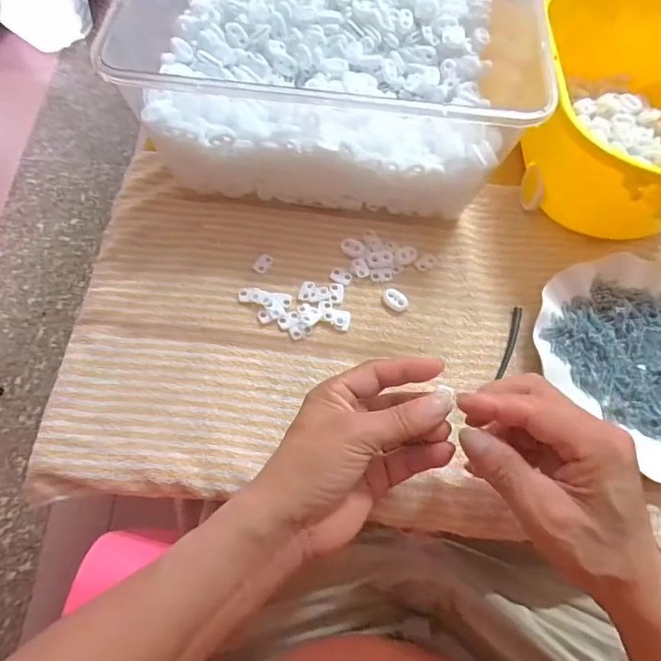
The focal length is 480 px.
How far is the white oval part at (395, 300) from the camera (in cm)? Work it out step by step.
Edges: (382, 292), (407, 308)
True size ≈ 2.4 cm
Apparent size = √((407 - 382)² + (308 - 292)²) = 30 px
Distance from the camera = focal length · true size / apparent size = 480 · 2.4 / 30 = 38.4 cm
